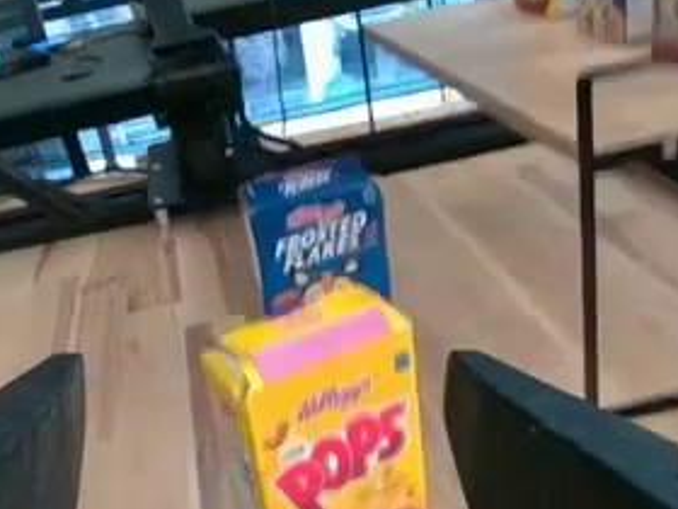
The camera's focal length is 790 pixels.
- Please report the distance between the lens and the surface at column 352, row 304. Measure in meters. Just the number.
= 0.307
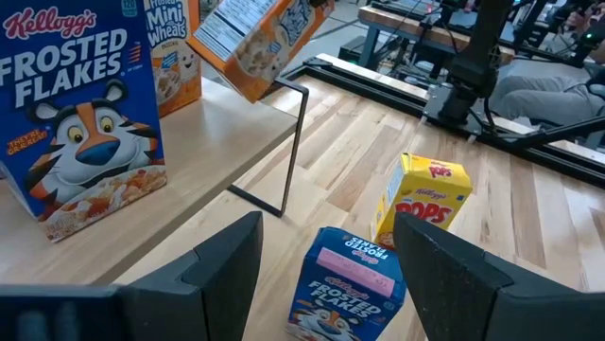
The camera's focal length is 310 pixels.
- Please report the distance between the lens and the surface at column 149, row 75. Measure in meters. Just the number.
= 0.161
